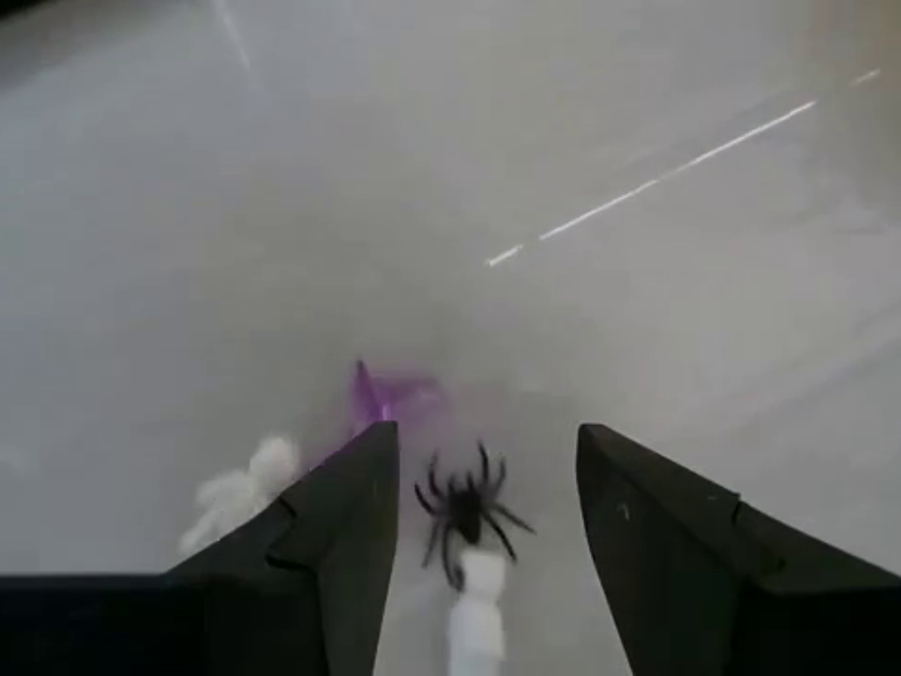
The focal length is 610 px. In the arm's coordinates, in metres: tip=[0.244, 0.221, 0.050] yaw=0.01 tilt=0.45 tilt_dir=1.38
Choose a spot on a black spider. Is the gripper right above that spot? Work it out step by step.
Black spider: at (468, 507)
Where the gripper would land: (454, 433)
Offset right in the picture ≈ 0.004 m
Offset up in the picture ≈ -0.020 m
Picture right, in the arm's axes = (cos(yaw), sin(yaw)) = (cos(0.01), sin(0.01)) = (1.000, 0.010)
Picture up, in the arm's axes = (-sin(yaw), cos(yaw)) = (-0.010, 1.000)
Move = offset right × picture right + offset up × picture up = 0.004 × (1.000, 0.010) + (-0.020) × (-0.010, 1.000) = (0.004, -0.020) m
Target = tip + move = (0.244, 0.221) + (0.004, -0.020) = (0.248, 0.201) m
Distance to move = √(0.004² + (-0.020)²) = 0.02040 m
Lined up (within 0.02 m)? 0.02040 ≥ 0.02, so no
